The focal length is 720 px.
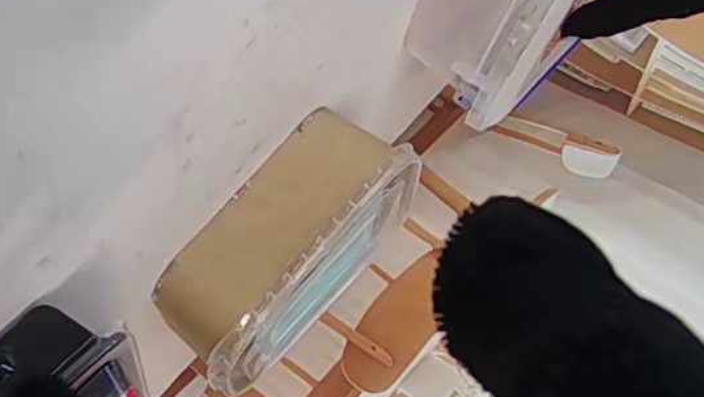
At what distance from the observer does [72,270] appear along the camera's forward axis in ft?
0.91

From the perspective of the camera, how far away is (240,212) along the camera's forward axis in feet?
1.21

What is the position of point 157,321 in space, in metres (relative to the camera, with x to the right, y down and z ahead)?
(-0.111, 0.070, 0.394)

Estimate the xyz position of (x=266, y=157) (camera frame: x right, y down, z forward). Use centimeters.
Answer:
(-4.6, -2.1, 38.1)

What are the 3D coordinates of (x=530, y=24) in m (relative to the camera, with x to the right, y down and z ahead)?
(0.095, -0.092, 0.410)

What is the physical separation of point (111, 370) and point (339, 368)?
0.34m

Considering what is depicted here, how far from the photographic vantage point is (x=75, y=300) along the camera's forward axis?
0.29 metres

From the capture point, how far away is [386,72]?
46.7 centimetres

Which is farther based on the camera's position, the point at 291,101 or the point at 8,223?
the point at 291,101

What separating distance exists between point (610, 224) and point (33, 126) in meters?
0.58

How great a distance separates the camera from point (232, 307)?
348 mm

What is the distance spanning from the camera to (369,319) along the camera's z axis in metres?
0.61

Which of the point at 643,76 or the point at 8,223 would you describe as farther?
the point at 643,76

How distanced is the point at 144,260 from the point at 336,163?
0.378 ft

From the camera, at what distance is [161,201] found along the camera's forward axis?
12.05 inches

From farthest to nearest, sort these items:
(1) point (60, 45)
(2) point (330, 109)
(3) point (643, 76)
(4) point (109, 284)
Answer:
1. (3) point (643, 76)
2. (2) point (330, 109)
3. (4) point (109, 284)
4. (1) point (60, 45)

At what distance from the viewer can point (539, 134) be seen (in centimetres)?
73.9

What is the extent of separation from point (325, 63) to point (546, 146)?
419 millimetres

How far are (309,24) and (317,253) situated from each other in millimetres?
110

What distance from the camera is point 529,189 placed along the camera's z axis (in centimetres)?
70.5

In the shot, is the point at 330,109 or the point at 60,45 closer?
the point at 60,45

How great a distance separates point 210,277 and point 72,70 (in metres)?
0.17

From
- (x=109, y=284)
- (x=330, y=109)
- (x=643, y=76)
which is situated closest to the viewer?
(x=109, y=284)
